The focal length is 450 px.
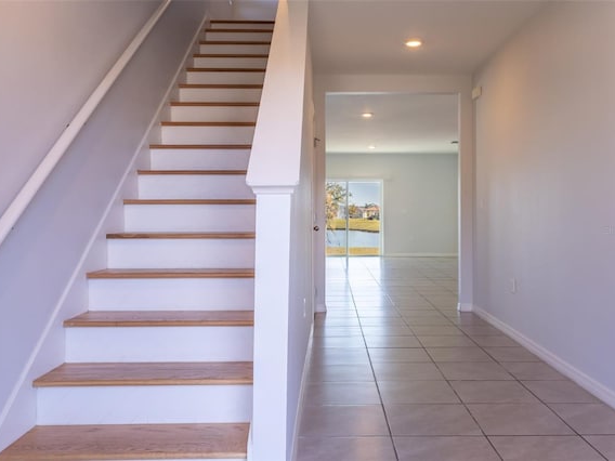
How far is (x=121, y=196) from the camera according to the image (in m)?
2.42

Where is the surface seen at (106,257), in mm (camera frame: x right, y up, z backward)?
(-993, -131, -2223)

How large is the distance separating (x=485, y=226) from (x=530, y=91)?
4.57 ft

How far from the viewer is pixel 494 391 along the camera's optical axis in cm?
262

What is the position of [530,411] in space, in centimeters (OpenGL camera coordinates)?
(113, -93, -235)

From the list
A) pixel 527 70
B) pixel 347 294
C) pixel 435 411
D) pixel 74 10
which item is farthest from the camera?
pixel 347 294

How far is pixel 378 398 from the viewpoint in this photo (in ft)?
8.25

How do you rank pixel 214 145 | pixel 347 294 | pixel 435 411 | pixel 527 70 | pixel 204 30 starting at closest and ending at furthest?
pixel 435 411 < pixel 214 145 < pixel 527 70 < pixel 204 30 < pixel 347 294

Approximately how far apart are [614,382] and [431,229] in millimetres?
8746

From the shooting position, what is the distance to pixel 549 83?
3029mm

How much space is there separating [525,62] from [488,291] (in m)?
2.00

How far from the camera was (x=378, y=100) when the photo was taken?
584cm

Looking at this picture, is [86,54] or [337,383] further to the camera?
[337,383]

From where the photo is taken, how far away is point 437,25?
3409 mm

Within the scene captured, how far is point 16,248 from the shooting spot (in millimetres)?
1544

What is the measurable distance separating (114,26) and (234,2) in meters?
3.65

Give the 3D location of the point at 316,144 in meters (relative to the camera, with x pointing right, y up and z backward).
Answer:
(0.09, 0.87, -4.62)

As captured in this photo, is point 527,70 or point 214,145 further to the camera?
point 527,70

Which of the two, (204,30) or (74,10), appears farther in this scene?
(204,30)

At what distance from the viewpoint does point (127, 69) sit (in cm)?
247

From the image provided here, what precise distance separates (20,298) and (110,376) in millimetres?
426

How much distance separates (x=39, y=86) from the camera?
1693 mm

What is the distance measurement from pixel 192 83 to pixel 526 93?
2526 mm
